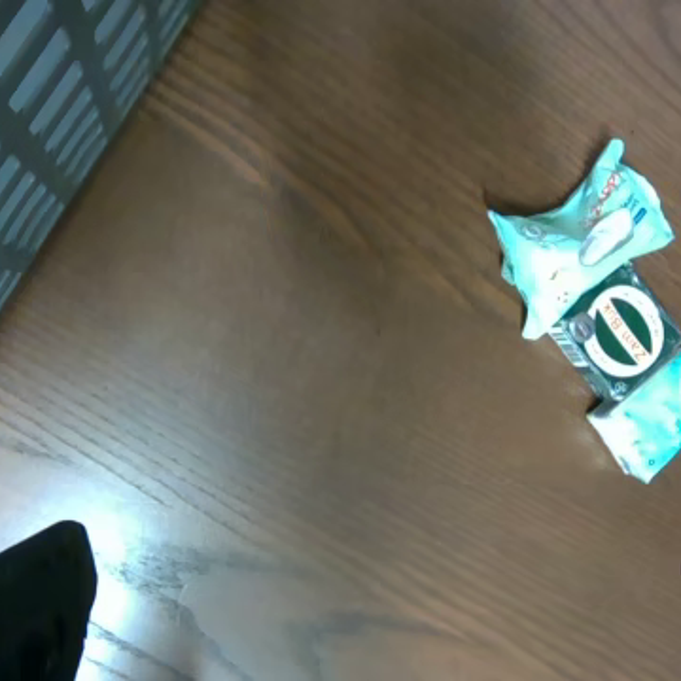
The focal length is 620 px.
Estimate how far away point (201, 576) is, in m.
0.340
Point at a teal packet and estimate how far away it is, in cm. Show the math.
Position in the image: (566, 244)
Edges: (506, 279), (656, 191)
Size in the image = √((656 − 506)² + (279 − 191)²) = 174 px
Actual size ≈ 10.8 cm
Depth = focal length × actual size / size in the image = 620 × 10.8 / 174 = 38.5 cm
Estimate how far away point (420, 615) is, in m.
0.371
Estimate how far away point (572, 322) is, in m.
0.369
